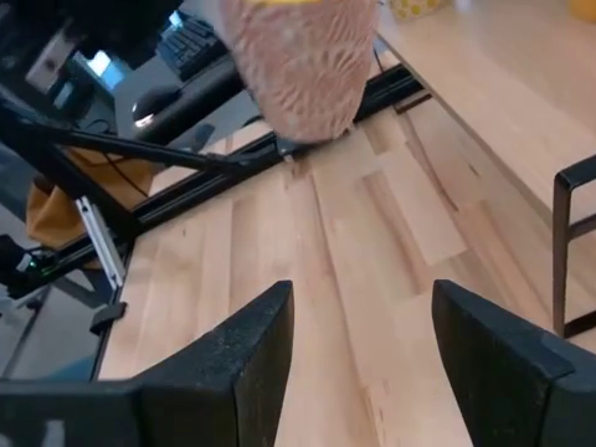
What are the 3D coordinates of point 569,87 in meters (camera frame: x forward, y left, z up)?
(0.245, -0.176, 0.088)

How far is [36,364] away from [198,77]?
2.006 m

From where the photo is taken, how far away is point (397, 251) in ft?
1.372

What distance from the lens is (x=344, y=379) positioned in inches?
13.96

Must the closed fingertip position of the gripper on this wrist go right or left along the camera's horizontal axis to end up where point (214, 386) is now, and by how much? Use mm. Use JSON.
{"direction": "left", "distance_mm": 31}

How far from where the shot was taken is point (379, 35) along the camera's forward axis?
1.433 ft

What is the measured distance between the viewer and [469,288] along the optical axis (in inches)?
13.80

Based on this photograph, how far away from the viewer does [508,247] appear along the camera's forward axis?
1.172ft

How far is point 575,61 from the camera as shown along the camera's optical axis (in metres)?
0.258

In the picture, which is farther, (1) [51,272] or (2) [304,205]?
(1) [51,272]

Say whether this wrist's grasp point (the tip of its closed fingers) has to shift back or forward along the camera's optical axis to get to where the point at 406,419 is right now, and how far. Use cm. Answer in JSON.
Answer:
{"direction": "forward", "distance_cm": 19.8}

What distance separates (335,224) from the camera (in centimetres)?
49.4

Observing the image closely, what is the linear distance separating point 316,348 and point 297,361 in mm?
22

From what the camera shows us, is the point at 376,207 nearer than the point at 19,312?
Yes

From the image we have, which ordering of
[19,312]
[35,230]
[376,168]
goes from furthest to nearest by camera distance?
1. [19,312]
2. [35,230]
3. [376,168]

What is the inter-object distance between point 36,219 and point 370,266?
1.139 metres

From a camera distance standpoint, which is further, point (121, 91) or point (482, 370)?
point (121, 91)

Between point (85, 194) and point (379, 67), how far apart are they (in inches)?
20.88

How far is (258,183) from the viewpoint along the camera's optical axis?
2.115 ft

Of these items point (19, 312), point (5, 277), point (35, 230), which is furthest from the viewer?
point (19, 312)

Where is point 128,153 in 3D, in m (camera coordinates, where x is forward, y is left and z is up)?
(0.610, 0.248, 0.103)

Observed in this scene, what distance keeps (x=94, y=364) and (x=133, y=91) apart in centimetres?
81.2

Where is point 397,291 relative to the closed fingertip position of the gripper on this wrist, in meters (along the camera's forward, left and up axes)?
(0.278, -0.079, -0.047)

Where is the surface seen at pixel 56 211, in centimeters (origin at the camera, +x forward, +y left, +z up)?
(120.3, 69.1, 3.3)

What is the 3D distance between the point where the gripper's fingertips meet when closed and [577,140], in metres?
0.189

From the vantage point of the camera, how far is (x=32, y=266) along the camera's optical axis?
774mm
